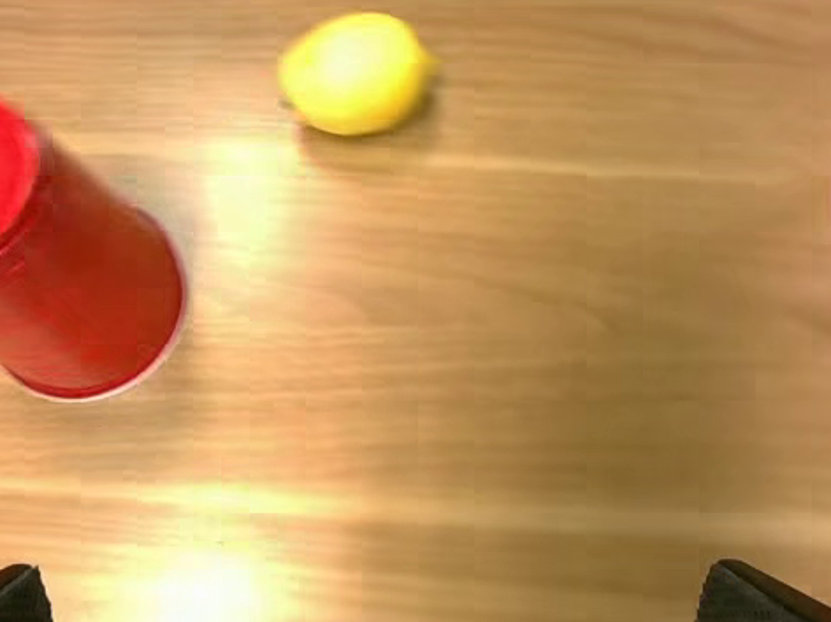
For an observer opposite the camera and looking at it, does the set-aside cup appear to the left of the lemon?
No.
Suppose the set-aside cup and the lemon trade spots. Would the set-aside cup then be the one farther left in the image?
No.
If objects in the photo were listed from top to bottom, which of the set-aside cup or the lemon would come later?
The set-aside cup.
